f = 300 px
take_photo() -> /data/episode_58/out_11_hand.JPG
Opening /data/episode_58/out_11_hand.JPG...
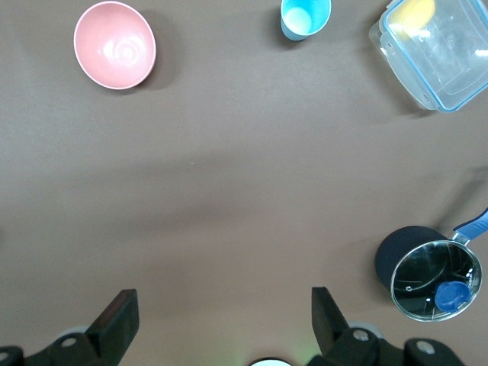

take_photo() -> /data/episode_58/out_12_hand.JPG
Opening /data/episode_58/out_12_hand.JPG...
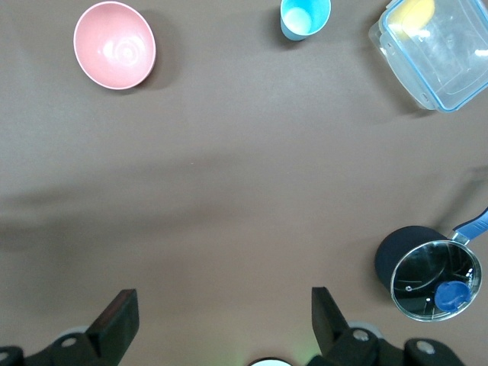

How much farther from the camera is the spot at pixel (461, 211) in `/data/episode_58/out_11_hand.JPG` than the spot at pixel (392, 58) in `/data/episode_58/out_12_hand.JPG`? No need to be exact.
10 centimetres
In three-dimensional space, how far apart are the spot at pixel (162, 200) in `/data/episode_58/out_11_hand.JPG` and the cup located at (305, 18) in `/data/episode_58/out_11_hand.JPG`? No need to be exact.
43 centimetres
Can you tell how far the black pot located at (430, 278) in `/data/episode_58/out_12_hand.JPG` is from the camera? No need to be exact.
59 centimetres
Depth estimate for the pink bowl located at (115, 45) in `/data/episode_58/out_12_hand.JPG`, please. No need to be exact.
52 centimetres
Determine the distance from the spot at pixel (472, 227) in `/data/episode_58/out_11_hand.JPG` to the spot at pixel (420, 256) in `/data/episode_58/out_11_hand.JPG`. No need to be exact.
10 centimetres
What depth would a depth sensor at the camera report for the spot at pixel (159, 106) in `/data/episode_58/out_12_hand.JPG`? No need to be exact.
55 centimetres
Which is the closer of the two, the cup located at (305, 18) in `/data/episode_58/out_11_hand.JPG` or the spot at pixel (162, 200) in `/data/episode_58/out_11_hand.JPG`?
the cup located at (305, 18) in `/data/episode_58/out_11_hand.JPG`
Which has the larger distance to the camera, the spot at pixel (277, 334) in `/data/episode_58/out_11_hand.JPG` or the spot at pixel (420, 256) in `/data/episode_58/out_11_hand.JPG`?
the spot at pixel (277, 334) in `/data/episode_58/out_11_hand.JPG`
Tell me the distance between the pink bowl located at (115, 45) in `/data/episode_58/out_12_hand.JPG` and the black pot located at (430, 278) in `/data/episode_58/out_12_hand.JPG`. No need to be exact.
75 centimetres
